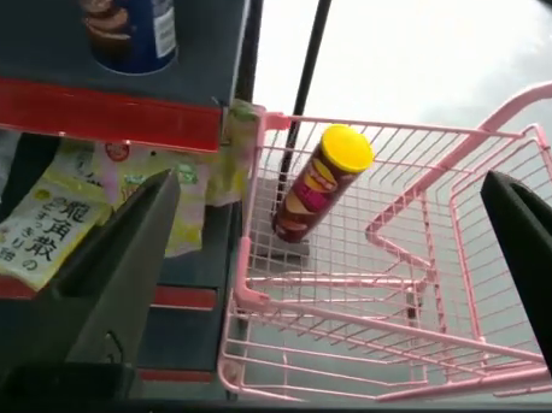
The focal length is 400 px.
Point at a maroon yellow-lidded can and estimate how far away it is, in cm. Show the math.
Pixel: (322, 181)
Endpoints: (299, 173), (339, 197)
Size in the image = √((339 - 299)² + (197 - 173)²) = 47 px
Real size ≈ 6.2 cm
Depth = focal length × real size / size in the image = 400 × 6.2 / 47 = 52.8 cm
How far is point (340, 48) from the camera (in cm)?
201.4
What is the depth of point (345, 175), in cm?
48.1
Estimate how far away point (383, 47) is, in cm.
208.9
